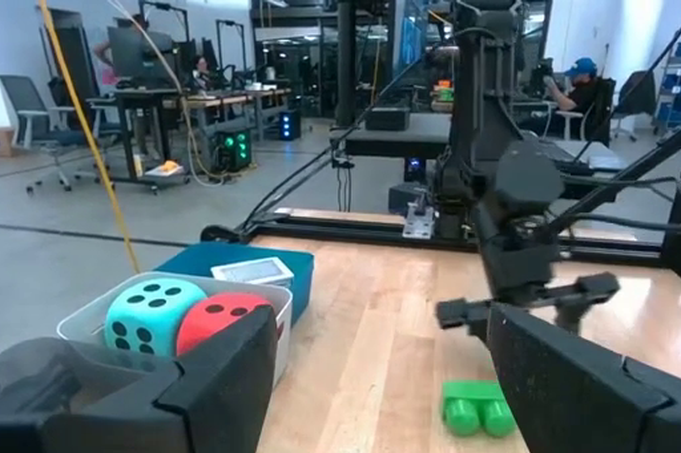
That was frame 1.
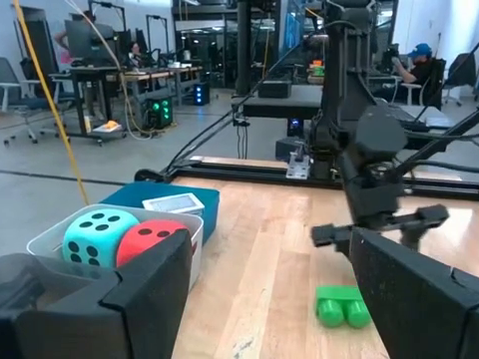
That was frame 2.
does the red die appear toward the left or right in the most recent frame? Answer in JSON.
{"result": "left"}
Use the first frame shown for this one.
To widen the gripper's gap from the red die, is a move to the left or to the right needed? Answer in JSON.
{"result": "right"}
